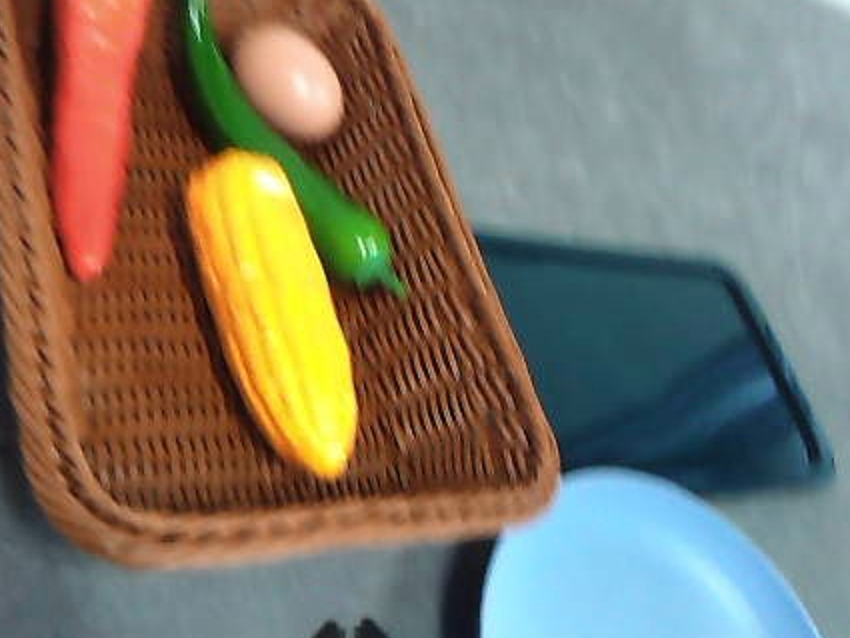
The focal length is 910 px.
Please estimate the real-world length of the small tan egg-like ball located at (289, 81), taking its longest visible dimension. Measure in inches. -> roughly 2.5 in
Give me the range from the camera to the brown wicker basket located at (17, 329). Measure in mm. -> roughly 272 mm
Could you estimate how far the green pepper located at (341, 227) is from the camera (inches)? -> roughly 15.3 in
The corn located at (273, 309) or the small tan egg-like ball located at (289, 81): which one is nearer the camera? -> the corn
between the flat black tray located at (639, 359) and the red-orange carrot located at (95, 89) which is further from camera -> the flat black tray
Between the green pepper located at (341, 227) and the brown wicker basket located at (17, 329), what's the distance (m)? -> roughly 0.160 m
